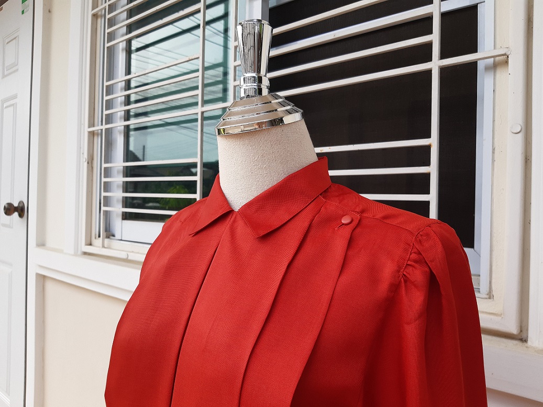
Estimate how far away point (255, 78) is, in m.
0.444
